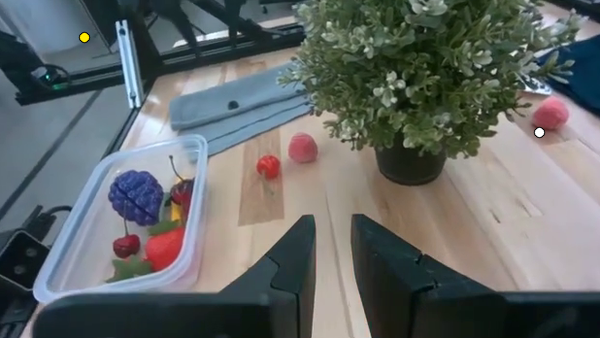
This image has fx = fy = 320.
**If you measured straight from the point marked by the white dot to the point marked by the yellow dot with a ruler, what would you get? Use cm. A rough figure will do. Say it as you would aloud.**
four hundred thirty-two centimetres

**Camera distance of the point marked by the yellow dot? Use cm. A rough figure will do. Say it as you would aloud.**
three hundred forty-seven centimetres

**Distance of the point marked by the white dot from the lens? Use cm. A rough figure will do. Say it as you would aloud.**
thirty-three centimetres

